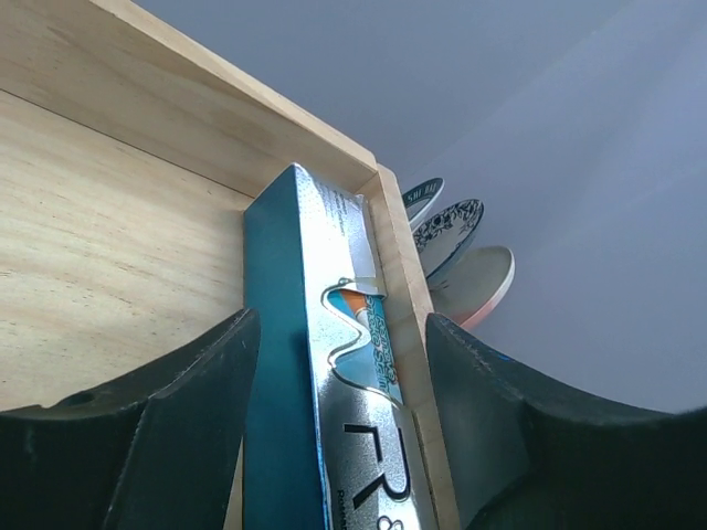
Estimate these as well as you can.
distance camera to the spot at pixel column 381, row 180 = 21 centimeters
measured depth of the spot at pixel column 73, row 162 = 16 centimeters
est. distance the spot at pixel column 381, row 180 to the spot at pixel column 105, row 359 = 14 centimeters
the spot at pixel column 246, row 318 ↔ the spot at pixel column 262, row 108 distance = 9 centimeters
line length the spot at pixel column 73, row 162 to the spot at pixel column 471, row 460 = 17 centimeters
